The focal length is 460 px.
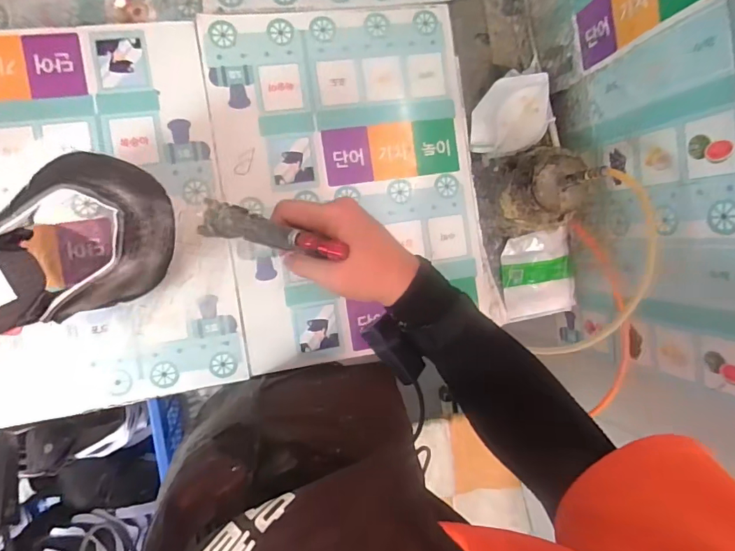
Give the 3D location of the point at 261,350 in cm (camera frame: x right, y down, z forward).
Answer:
(-16.1, 11.4, 70.3)

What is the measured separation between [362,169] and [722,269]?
1.601ft

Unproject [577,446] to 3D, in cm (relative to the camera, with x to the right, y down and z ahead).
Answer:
(19.6, 16.0, 43.2)

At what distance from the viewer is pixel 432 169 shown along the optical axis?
0.748 meters

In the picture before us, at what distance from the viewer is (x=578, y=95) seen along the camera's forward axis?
723mm

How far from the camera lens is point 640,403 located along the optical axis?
2.239 feet

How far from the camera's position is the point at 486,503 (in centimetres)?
113.1

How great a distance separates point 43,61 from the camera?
2.112ft

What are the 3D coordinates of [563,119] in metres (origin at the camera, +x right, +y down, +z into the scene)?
(0.323, -0.257, 0.763)

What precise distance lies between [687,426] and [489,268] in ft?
1.130

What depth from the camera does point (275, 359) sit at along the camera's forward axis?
707mm

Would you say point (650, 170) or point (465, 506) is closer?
point (650, 170)

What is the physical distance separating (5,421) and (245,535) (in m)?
0.520

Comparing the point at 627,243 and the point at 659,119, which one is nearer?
the point at 659,119

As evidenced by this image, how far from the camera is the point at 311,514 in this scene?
0.325 meters

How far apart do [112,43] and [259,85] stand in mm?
208

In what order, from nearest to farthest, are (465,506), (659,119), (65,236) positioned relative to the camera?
(659,119) → (65,236) → (465,506)

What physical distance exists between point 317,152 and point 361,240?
0.365 m

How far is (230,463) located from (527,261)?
0.557 metres

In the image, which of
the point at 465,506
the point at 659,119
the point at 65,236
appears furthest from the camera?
the point at 465,506

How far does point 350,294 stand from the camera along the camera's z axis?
391 millimetres

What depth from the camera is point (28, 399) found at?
654mm
